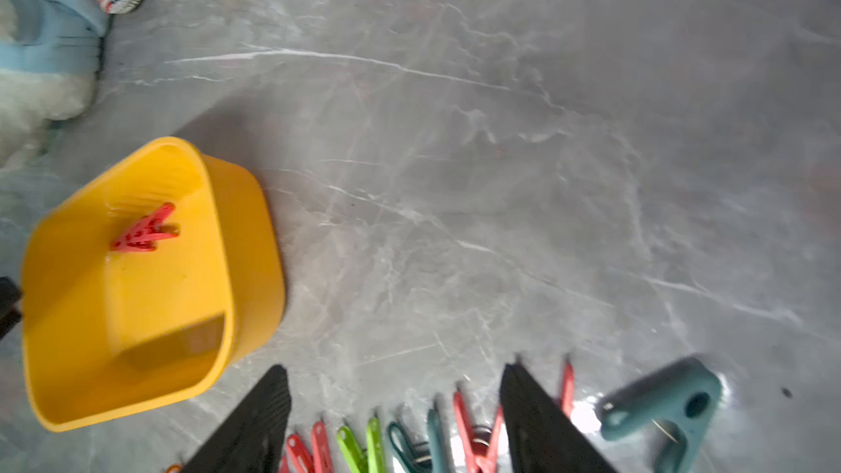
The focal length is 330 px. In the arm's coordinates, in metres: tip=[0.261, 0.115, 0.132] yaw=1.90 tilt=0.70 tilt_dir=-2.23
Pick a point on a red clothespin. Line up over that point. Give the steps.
Red clothespin: pixel (480, 454)
Where the gripper would land: (470, 302)
Offset right in the image ≈ 0.006 m
Offset up in the image ≈ -0.078 m
Image right, in the arm's axes = (cos(yaw), sin(yaw)) = (cos(1.90), sin(1.90)) = (-0.323, 0.946)
Image up, in the arm's axes = (-sin(yaw), cos(yaw)) = (-0.946, -0.323)
Move = offset right · image right + offset up · image up = 0.006 · (-0.323, 0.946) + (-0.078) · (-0.946, -0.323) = (0.072, 0.031) m
Target = tip + move = (0.261, 0.115) + (0.072, 0.031) = (0.333, 0.146) m
Distance to move = √(0.072² + 0.031²) = 0.078 m
Lined up before moving (within 0.02 m)? 0.078 ≥ 0.02, so no
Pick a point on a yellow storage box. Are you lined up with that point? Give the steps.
Yellow storage box: pixel (138, 324)
Where the gripper would land: (470, 302)
Offset right in the image ≈ -0.319 m
Offset up in the image ≈ -0.044 m
Image right, in the arm's axes = (cos(yaw), sin(yaw)) = (cos(1.90), sin(1.90)) = (-0.323, 0.946)
Image up, in the arm's axes = (-sin(yaw), cos(yaw)) = (-0.946, -0.323)
Move = offset right · image right + offset up · image up = -0.319 · (-0.323, 0.946) + (-0.044) · (-0.946, -0.323) = (0.145, -0.288) m
Target = tip + move = (0.261, 0.115) + (0.145, -0.288) = (0.406, -0.173) m
Distance to move = √(0.145² + (-0.288)²) = 0.322 m
Lined up (within 0.02 m)? 0.322 ≥ 0.02, so no
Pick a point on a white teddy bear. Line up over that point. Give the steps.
White teddy bear: pixel (31, 18)
Where the gripper would land: (470, 302)
Offset right in the image ≈ -0.373 m
Offset up in the image ≈ 0.220 m
Image right, in the arm's axes = (cos(yaw), sin(yaw)) = (cos(1.90), sin(1.90)) = (-0.323, 0.946)
Image up, in the arm's axes = (-sin(yaw), cos(yaw)) = (-0.946, -0.323)
Move = offset right · image right + offset up · image up = -0.373 · (-0.323, 0.946) + 0.220 · (-0.946, -0.323) = (-0.088, -0.424) m
Target = tip + move = (0.261, 0.115) + (-0.088, -0.424) = (0.173, -0.309) m
Distance to move = √((-0.088)² + (-0.424)²) = 0.433 m
Lined up before moving (within 0.02 m)? 0.433 ≥ 0.02, so no
